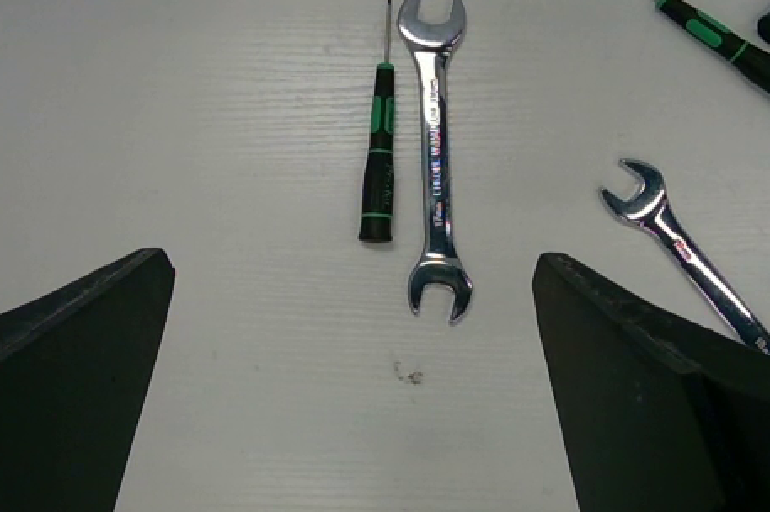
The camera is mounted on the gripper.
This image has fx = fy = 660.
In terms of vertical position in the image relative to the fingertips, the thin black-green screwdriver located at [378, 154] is further up.
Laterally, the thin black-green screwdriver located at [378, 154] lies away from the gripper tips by 7 millimetres right.
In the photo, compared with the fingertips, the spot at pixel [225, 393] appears lower.
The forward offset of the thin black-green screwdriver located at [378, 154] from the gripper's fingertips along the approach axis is 153 millimetres.
